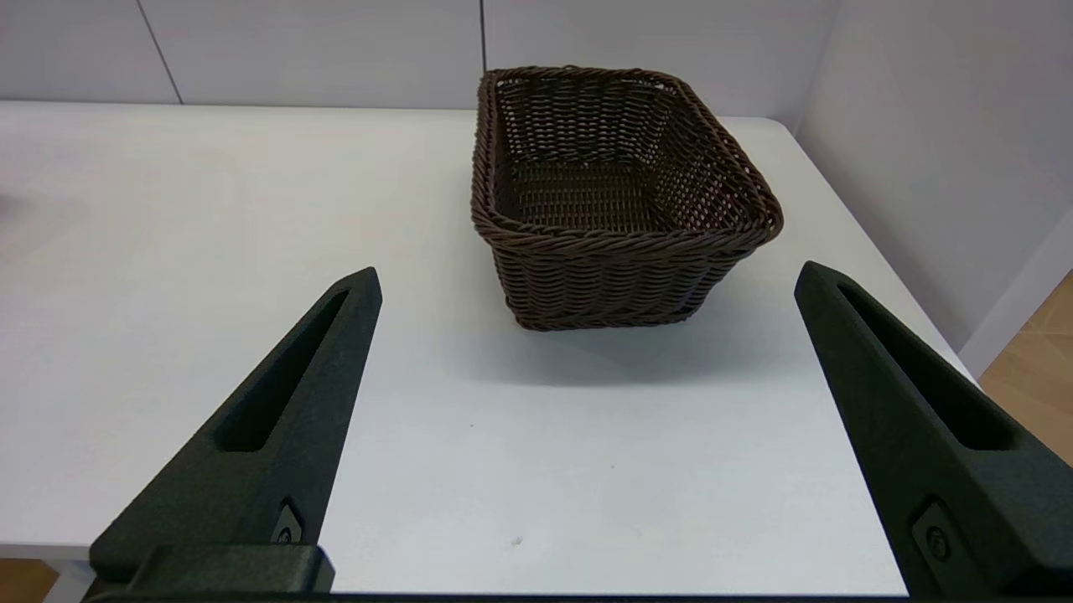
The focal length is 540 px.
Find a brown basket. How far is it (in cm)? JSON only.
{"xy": [624, 208], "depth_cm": 51.6}
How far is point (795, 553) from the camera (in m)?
0.267
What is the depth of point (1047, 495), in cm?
7.0
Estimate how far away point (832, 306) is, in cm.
10.8
